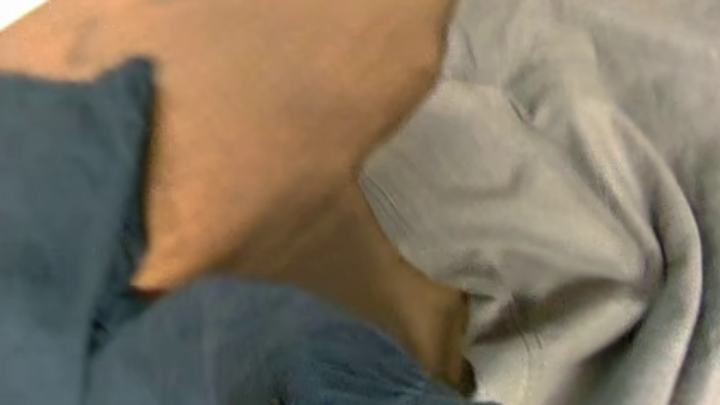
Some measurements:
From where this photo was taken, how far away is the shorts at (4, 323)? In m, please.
0.350 metres
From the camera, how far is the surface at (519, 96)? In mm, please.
345 millimetres
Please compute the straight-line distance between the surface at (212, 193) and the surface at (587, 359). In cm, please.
25.1 centimetres
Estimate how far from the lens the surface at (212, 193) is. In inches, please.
15.0 inches
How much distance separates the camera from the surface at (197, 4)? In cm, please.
44.5 centimetres
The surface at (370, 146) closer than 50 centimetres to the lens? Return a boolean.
true
